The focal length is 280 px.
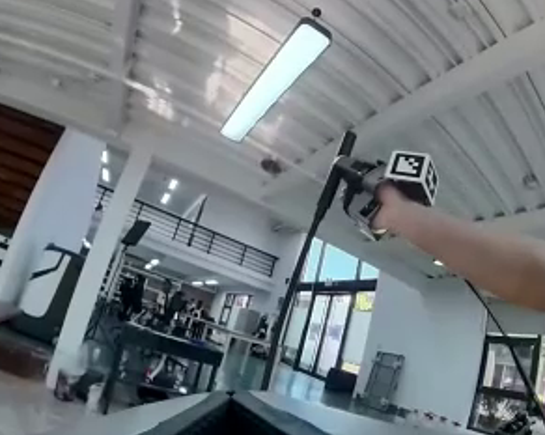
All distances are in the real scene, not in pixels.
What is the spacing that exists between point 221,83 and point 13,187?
354.3cm

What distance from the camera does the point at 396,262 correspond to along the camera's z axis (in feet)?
15.017

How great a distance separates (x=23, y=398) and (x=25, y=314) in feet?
3.478

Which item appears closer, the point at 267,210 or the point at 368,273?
the point at 267,210

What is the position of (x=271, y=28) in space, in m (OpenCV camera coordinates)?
(0.025, -1.232, 1.704)

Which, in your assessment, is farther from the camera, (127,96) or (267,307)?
(267,307)

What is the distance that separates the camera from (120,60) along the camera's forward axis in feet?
6.097

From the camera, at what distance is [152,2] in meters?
1.594

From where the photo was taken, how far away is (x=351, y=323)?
4.985 meters

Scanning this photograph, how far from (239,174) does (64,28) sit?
7.785 ft

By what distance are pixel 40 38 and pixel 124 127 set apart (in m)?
1.262

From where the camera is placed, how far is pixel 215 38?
72.12 inches

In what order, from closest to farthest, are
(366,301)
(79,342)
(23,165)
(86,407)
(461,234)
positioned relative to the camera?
(461,234) → (86,407) → (79,342) → (23,165) → (366,301)

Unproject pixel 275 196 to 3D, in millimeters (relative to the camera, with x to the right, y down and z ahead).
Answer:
(37, -254, 3487)

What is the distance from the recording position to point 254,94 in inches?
71.60

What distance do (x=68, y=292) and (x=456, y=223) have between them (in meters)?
3.281

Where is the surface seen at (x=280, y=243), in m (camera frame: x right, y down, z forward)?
(0.168, 0.500, 5.434)

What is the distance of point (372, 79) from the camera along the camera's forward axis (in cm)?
187.6

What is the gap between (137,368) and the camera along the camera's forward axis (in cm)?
249.8

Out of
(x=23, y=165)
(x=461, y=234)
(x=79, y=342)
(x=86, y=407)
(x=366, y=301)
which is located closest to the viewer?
(x=461, y=234)

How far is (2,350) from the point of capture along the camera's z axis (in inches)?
67.23

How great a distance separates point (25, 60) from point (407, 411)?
23.738ft
